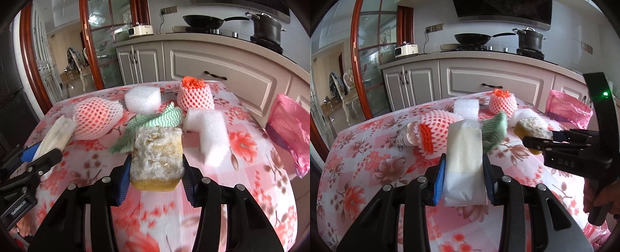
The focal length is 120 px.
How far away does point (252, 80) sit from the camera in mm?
366

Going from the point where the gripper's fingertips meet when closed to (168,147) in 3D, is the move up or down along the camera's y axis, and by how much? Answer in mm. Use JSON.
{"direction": "up", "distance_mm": 19}

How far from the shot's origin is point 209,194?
62 millimetres

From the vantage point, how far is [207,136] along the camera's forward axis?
16.4 cm

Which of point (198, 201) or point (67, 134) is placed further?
point (67, 134)

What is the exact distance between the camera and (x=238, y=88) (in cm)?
44.9

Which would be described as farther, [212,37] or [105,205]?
[212,37]

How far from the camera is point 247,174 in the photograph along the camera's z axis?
146mm

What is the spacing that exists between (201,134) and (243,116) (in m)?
0.175

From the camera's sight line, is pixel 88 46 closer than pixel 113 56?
Yes

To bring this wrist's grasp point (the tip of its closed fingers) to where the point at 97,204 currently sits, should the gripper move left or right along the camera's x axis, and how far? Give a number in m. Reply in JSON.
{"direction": "left", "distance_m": 0.035}

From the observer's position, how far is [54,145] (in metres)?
0.105

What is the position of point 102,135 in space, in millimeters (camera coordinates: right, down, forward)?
(-113, 16, 239)

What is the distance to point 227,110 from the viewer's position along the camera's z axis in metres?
0.274

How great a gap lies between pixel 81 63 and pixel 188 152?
2.948 meters

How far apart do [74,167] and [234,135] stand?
33.3 centimetres

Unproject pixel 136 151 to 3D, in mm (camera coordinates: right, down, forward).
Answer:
(-18, 22, 110)

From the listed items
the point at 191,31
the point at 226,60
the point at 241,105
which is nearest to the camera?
the point at 241,105

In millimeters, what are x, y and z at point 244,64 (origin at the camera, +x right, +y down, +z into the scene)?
(389, -279, 361)

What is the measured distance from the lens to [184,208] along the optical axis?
0.431 ft

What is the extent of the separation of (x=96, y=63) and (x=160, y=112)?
135.2 centimetres

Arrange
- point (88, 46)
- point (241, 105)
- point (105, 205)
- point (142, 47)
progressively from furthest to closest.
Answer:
point (88, 46) > point (142, 47) > point (241, 105) > point (105, 205)

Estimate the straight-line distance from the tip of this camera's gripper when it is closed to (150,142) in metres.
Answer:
0.029

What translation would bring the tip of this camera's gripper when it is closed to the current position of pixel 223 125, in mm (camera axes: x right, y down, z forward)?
(103, -41, 35)

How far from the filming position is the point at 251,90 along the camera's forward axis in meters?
0.398

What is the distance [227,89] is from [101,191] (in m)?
0.466

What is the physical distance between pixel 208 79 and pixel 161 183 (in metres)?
0.625
